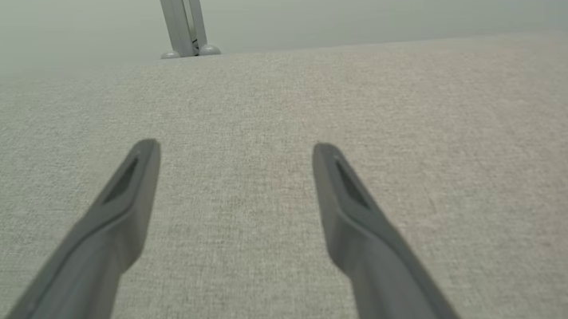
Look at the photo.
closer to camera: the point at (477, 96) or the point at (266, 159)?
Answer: The point at (266, 159)
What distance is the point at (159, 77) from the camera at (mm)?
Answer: 349 mm
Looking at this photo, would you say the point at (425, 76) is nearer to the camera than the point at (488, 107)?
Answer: No
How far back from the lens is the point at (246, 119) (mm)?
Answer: 276 mm
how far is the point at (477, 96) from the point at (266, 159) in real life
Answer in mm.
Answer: 159 mm
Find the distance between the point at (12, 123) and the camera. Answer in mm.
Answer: 295 mm
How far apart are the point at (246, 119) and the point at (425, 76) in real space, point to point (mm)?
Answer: 147 mm
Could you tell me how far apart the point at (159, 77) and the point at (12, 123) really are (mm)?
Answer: 130 mm
